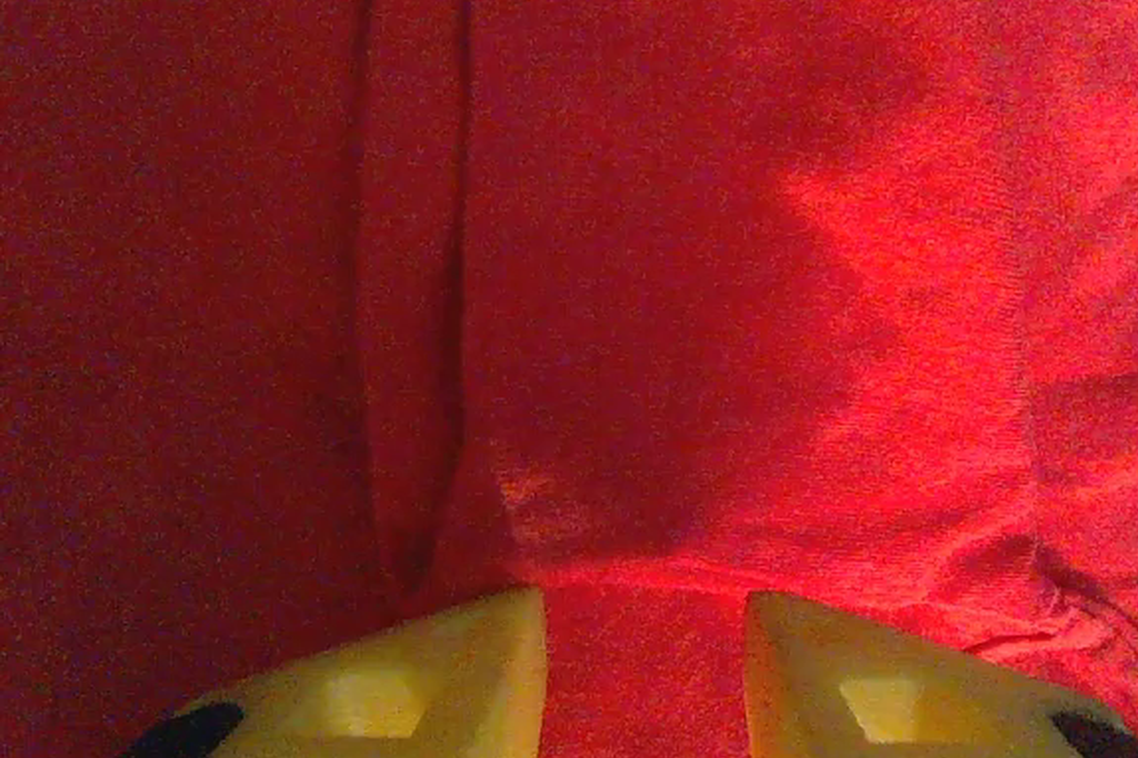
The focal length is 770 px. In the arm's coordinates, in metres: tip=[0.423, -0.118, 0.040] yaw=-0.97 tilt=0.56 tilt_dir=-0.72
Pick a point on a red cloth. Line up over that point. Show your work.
Red cloth: at (812, 242)
Spot straight below the gripper: (612, 596)
Offset right in the picture ≈ 0.026 m
Offset up in the picture ≈ 0.044 m
Picture right, in the arm's axes = (cos(yaw), sin(yaw)) = (cos(-0.97), sin(-0.97)) = (0.565, -0.825)
Picture up, in the arm's axes = (-sin(yaw), cos(yaw)) = (0.825, 0.565)
Move = offset right · picture right + offset up · picture up = 0.026 · (0.565, -0.825) + 0.044 · (0.825, 0.565) = (0.051, 0.003) m
Goal = tip + move = (0.423, -0.118) + (0.051, 0.003) = (0.474, -0.115) m
Length of the move = √(0.051² + 0.003²) = 0.051 m
Lined up before the move (within 0.02 m)? 0.051 ≥ 0.02, so no
